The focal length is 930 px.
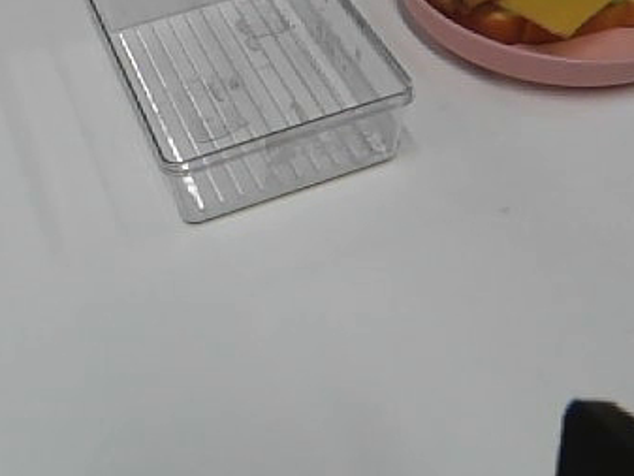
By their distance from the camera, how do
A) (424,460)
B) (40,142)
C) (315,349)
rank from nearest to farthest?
(424,460), (315,349), (40,142)

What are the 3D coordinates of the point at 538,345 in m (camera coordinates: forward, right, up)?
(0.424, 0.099, -0.048)

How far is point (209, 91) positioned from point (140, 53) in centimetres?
5.8

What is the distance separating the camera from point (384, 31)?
573mm

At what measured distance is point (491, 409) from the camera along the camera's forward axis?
403mm

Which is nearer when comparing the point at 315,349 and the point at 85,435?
the point at 85,435

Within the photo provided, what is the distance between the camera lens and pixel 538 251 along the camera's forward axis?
0.460 metres

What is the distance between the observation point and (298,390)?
0.410 meters

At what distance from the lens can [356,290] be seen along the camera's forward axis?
17.52 inches

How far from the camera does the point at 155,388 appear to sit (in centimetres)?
41.0

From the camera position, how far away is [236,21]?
1.904 ft

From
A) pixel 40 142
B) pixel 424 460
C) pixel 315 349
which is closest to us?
pixel 424 460

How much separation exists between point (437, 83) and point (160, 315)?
0.217 m

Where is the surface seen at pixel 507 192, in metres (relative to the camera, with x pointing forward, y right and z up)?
(0.485, 0.097, 0.023)

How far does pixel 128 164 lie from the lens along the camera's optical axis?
1.644ft

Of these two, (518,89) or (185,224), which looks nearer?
(185,224)

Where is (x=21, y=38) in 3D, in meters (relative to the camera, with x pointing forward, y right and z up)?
(0.574, -0.186, 0.125)

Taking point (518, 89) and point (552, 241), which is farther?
point (518, 89)

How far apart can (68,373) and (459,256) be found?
7.64 inches

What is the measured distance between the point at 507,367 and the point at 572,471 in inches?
12.03

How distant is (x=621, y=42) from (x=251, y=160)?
241mm

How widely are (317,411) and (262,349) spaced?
0.040 meters

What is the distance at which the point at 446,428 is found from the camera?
0.397 meters
